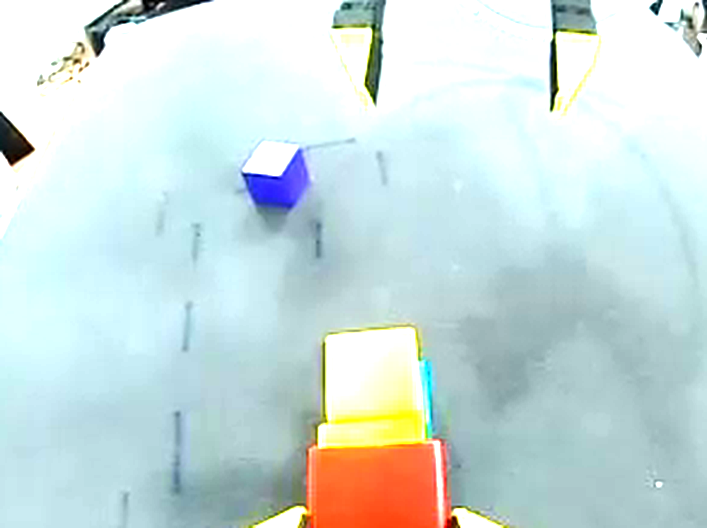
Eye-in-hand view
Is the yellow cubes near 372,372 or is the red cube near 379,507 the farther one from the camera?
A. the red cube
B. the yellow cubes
B.
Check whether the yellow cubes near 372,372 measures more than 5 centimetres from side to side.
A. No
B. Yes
A.
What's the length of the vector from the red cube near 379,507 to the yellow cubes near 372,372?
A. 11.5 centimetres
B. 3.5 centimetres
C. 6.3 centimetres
C.
